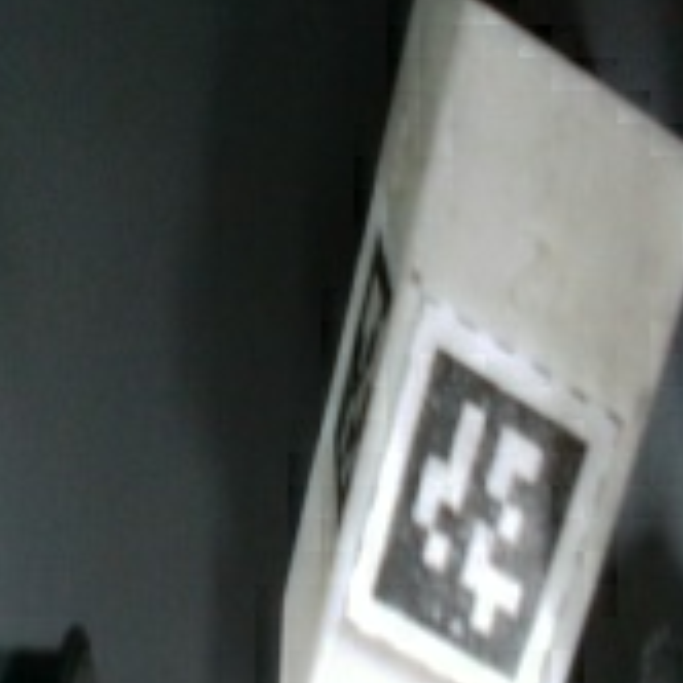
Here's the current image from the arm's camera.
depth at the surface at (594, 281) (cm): 7
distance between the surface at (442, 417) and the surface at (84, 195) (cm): 6
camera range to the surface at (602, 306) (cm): 7
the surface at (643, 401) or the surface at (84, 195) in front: surface at (643, 401)
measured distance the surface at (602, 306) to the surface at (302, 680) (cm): 5
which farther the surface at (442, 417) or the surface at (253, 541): surface at (253, 541)
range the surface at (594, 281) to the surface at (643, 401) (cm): 1
